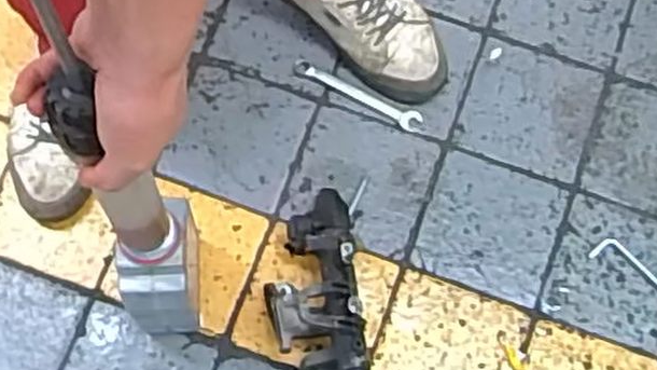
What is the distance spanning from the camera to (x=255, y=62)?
1.018 metres

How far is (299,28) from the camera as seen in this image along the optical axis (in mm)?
1036

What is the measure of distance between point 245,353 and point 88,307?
180 mm

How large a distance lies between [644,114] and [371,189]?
1.131 feet

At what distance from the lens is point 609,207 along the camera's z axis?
98.0 cm

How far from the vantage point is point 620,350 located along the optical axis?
92.1 cm

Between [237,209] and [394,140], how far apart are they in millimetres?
202

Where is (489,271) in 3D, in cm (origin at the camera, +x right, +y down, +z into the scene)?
(18.0, 9.8, 94.4)

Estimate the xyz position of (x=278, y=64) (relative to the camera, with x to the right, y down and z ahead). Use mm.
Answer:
(-62, -142, 1020)

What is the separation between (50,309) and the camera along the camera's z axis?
89.9 cm

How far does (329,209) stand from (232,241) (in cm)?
12.4

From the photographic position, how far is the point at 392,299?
36.58 inches

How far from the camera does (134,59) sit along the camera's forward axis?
0.464m

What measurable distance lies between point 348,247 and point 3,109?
0.443 meters

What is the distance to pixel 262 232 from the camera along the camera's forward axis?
0.945 m

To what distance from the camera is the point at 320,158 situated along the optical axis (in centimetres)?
98.2

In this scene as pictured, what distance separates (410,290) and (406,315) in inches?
1.13

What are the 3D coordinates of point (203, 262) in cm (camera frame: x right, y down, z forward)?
(-14.2, 8.8, 93.0)
